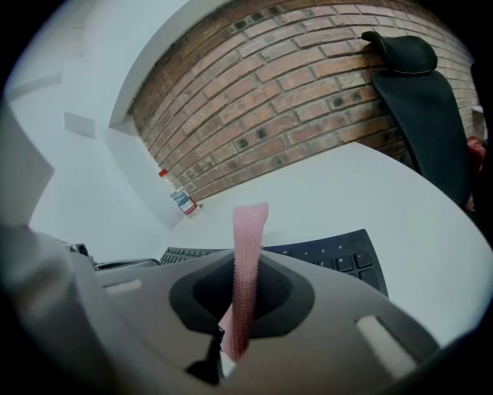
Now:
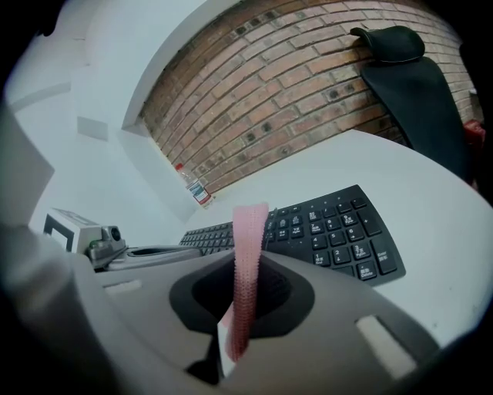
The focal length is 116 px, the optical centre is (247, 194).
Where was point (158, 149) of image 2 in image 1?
[145, 149]
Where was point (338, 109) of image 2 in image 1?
[341, 118]
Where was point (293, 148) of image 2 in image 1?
[288, 158]
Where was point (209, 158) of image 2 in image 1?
[197, 163]
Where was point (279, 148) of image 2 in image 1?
[273, 157]
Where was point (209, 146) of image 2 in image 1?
[198, 150]
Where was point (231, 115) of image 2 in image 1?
[223, 117]
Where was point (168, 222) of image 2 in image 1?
[153, 229]
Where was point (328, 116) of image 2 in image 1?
[330, 125]
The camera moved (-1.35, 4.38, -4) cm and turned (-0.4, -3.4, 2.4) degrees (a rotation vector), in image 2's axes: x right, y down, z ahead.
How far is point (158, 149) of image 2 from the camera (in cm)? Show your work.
Match in image 1: (145, 149)
Lens distortion: too large to triangulate
Depth by eye ≈ 60.9 cm
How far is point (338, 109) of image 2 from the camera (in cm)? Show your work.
Match in image 1: (341, 118)
Lens distortion: too large to triangulate
Depth by eye ≈ 30.6 cm
